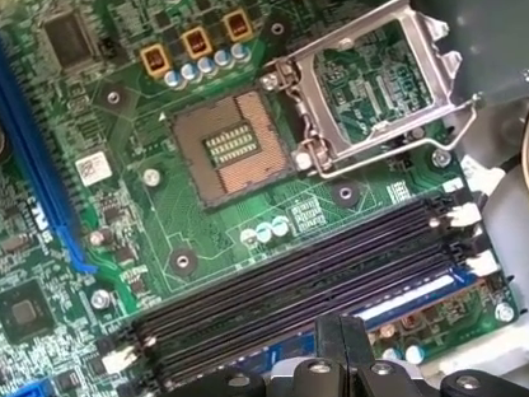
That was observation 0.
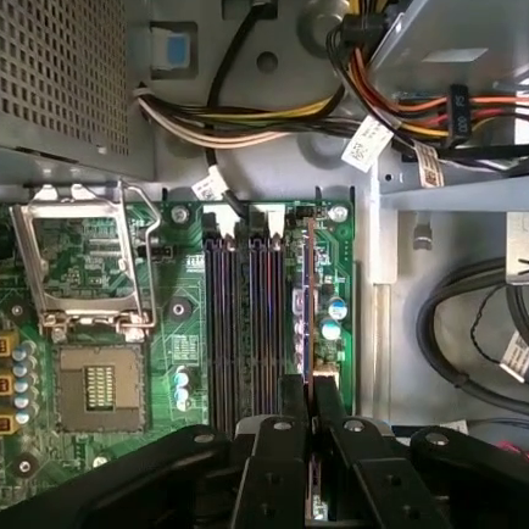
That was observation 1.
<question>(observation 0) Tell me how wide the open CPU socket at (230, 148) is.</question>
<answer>~40 millimetres</answer>
